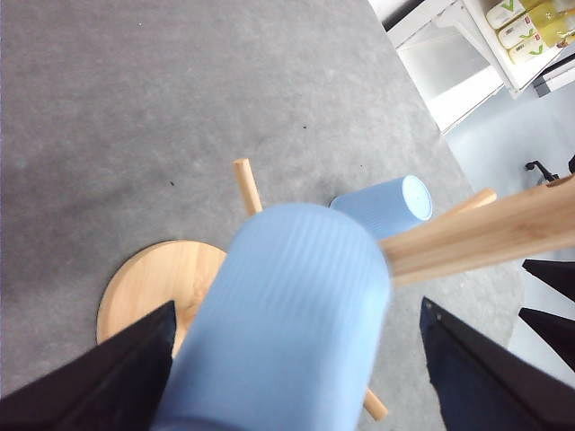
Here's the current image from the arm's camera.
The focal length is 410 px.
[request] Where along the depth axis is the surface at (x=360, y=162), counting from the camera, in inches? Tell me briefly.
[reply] About 24.4 inches from the camera.
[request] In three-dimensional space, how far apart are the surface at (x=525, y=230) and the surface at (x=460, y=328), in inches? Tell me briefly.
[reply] I'd say 2.7 inches.
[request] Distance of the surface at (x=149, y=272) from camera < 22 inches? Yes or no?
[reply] yes
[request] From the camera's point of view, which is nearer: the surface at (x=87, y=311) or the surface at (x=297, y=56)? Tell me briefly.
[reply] The nearer one is the surface at (x=87, y=311).
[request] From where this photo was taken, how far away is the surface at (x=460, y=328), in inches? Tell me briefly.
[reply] Maybe 4.1 inches.
